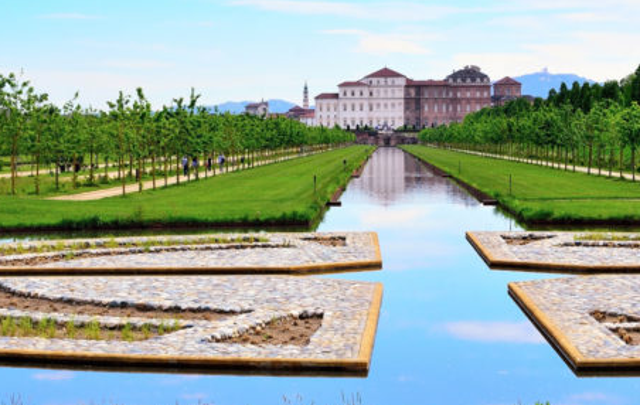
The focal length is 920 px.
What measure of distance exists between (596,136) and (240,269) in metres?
45.1

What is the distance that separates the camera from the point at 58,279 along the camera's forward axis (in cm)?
1848

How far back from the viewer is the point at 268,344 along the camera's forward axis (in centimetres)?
1286

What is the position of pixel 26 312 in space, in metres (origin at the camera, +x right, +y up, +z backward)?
(-4.81, -1.80, -15.08)

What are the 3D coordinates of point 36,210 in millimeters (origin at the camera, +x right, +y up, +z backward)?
(-9468, -261, -30767)

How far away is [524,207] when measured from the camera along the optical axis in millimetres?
31182

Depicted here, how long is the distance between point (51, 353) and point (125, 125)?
123 feet

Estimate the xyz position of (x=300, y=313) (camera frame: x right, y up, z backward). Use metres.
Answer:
(-0.31, -1.79, -14.78)

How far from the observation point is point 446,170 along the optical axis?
2436 inches

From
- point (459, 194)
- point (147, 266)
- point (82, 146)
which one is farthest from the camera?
point (82, 146)

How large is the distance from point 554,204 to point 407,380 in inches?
852

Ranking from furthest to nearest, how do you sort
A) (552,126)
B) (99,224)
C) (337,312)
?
(552,126) > (99,224) > (337,312)

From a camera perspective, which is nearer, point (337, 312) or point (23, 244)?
point (337, 312)

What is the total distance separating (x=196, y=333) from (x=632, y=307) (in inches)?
280

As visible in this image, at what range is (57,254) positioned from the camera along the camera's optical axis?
22007mm

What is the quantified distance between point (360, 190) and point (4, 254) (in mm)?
24965

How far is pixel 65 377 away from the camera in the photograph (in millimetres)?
11794

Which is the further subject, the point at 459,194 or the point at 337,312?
the point at 459,194

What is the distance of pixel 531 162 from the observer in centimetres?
7879

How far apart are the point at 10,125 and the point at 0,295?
25.4 m

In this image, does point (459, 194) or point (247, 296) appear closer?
point (247, 296)

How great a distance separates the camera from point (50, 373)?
12.0m

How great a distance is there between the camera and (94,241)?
2407cm
